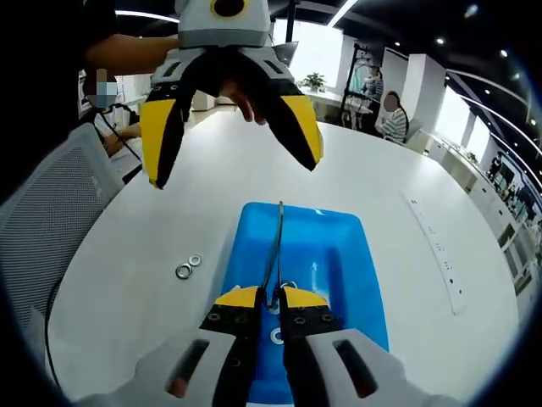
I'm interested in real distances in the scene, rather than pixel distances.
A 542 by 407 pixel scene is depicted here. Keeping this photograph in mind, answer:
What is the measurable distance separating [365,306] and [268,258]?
0.113m

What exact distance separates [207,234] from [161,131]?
0.158 metres

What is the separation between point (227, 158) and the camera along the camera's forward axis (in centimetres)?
35.0

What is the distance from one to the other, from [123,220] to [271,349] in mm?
258

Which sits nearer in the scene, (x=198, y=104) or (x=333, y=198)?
(x=333, y=198)

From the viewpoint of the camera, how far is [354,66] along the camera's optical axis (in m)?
1.245

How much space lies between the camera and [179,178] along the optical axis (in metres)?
0.288

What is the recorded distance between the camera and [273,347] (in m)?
0.119

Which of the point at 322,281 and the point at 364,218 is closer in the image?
the point at 322,281

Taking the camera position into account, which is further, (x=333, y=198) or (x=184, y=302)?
(x=333, y=198)

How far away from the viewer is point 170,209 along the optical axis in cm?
23.1

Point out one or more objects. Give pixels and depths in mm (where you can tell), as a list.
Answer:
- blue container [340, 255]: 190 mm
- tweezers [277, 246]

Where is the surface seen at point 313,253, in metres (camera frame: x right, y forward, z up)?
(0.048, 0.198, -0.054)

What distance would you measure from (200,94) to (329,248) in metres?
4.266

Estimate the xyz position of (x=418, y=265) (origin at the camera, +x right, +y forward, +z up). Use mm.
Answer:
(220, 190, -87)

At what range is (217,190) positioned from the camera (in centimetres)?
27.2

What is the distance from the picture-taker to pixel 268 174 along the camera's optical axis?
320 millimetres

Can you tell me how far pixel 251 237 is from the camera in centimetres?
19.7
